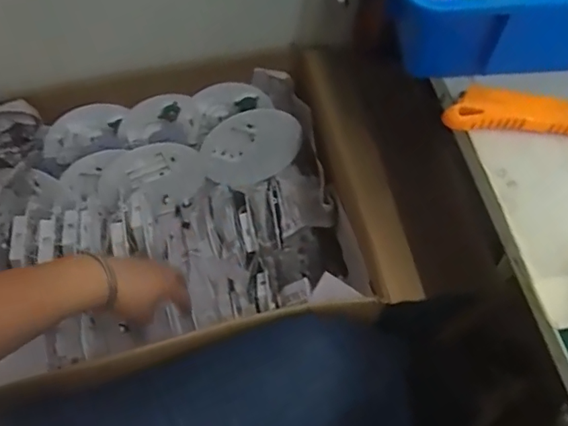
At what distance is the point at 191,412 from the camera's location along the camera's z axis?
1.435 feet

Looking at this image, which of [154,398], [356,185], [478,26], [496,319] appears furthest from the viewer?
[496,319]

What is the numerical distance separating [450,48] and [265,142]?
0.35 meters

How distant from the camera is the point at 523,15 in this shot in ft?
1.23

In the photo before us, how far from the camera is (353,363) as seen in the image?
1.562 ft

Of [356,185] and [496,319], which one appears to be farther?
[496,319]

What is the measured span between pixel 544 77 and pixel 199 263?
1.591ft

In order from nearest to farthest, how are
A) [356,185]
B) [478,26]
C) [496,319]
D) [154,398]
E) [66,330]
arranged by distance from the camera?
[478,26], [154,398], [356,185], [66,330], [496,319]

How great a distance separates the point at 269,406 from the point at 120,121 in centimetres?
45.0

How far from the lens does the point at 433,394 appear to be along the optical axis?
0.78 m

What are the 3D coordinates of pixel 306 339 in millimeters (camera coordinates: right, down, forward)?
(21, 120, 477)

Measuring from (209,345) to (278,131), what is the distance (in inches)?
12.98

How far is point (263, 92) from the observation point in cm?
71.8

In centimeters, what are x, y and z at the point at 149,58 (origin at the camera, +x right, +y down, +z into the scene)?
(-17.4, -20.0, 64.4)

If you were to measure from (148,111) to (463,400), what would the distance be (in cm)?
62.8

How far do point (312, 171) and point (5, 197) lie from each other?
0.43m

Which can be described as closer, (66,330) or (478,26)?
(478,26)

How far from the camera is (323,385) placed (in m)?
0.46

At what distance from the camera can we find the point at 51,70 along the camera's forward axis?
20.18 inches

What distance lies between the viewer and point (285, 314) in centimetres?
50.4

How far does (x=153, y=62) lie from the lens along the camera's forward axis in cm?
66.1

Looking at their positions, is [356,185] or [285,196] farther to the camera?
[285,196]

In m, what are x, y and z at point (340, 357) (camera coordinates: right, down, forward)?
(0.053, 0.136, 0.474)
